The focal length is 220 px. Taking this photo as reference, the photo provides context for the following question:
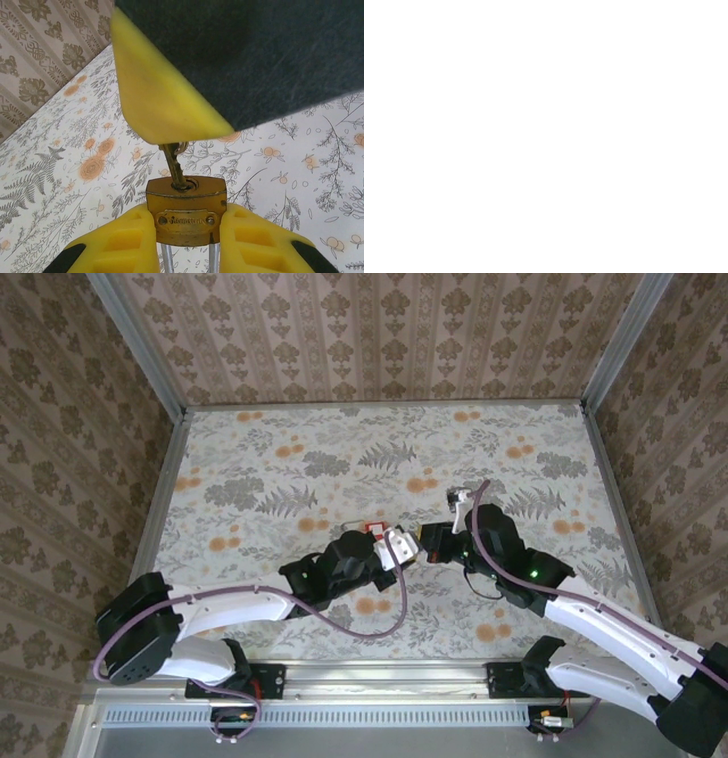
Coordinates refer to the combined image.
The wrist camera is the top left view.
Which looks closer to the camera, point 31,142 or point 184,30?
point 184,30

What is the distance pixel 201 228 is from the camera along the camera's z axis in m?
0.085

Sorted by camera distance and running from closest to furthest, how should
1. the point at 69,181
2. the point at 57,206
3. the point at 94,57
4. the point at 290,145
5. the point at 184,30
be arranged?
the point at 184,30 → the point at 290,145 → the point at 57,206 → the point at 69,181 → the point at 94,57

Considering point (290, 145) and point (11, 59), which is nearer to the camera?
point (290, 145)

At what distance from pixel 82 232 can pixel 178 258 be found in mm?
137

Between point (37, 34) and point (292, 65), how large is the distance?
64.3 centimetres

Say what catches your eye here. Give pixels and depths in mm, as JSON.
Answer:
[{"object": "small brass padlock", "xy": [187, 212], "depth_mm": 83}, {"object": "brass-coloured key", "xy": [172, 165], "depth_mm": 84}]

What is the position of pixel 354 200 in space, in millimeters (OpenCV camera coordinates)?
(173, 65, 223)

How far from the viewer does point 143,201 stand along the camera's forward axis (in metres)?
0.290

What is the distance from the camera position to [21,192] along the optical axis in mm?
365

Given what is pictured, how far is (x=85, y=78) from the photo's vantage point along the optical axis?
1.789 ft

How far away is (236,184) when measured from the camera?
0.269 meters

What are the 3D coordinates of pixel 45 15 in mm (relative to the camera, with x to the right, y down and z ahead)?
(-329, -289, 520)

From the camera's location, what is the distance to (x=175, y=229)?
0.085 meters

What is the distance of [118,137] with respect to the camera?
0.381 meters

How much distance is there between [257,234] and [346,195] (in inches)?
8.46

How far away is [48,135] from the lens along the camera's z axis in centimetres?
44.0

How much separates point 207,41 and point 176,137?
0.085 feet
